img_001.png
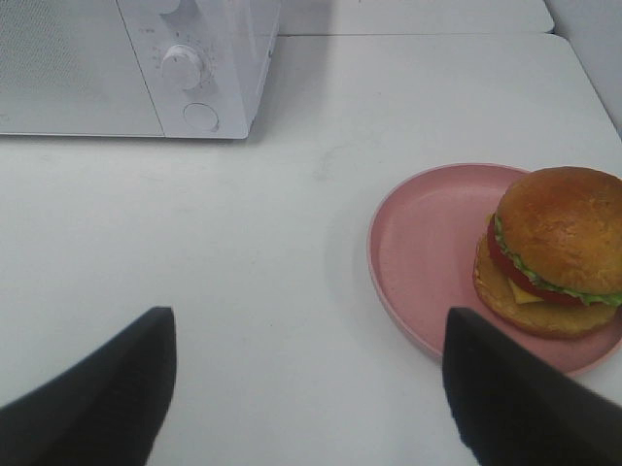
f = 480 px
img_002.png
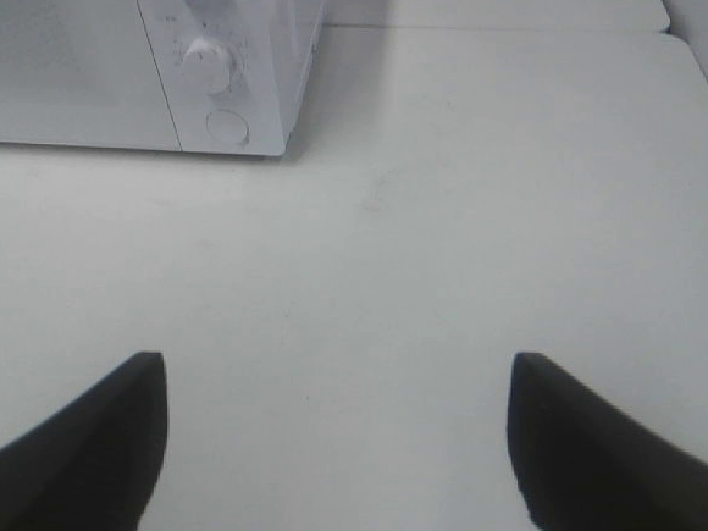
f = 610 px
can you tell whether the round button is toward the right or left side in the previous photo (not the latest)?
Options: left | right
left
